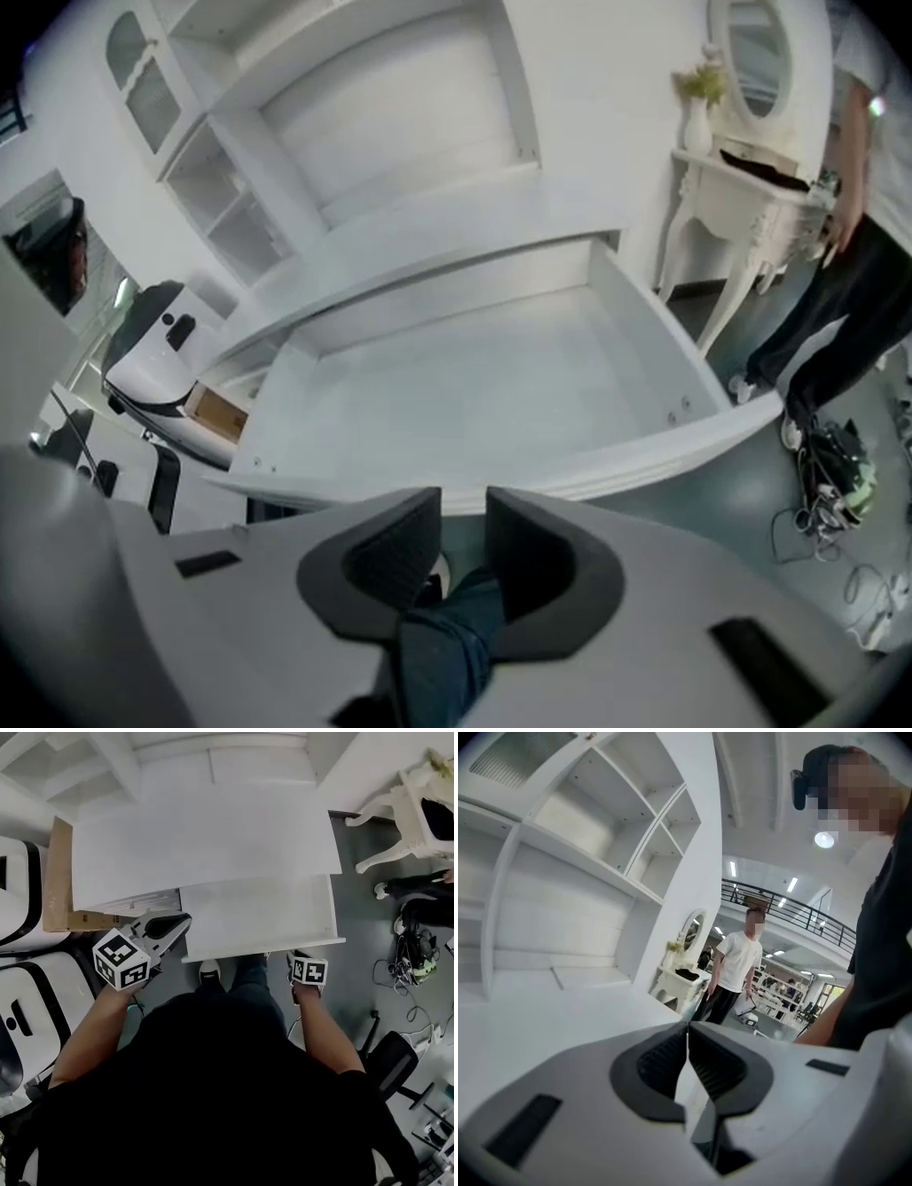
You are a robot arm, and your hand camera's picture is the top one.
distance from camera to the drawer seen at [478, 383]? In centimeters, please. I'd say 30.6 centimeters.
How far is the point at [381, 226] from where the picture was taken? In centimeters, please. That's 47.8 centimeters.
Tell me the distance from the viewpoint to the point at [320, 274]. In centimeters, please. Estimated at 40.9 centimeters.
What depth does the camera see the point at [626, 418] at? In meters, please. The point at [626, 418] sits about 0.217 meters away.
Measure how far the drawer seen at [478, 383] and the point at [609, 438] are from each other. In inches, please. Close to 6.7 inches.
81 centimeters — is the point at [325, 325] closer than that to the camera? Yes.
